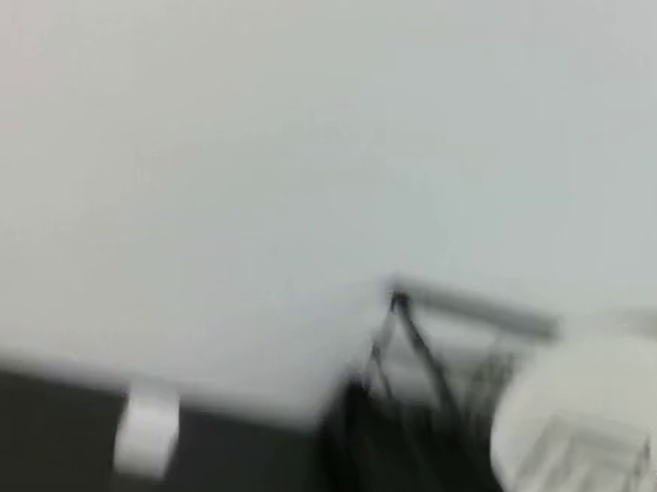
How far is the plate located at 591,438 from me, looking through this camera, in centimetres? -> Somewhere near 68.6 centimetres.
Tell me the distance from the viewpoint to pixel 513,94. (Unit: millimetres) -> It's 712 millimetres away.
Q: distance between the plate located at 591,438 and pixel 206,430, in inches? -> The distance is about 11.5 inches.
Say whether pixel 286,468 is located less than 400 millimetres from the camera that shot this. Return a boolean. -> false
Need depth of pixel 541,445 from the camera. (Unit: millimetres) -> Around 690 millimetres.
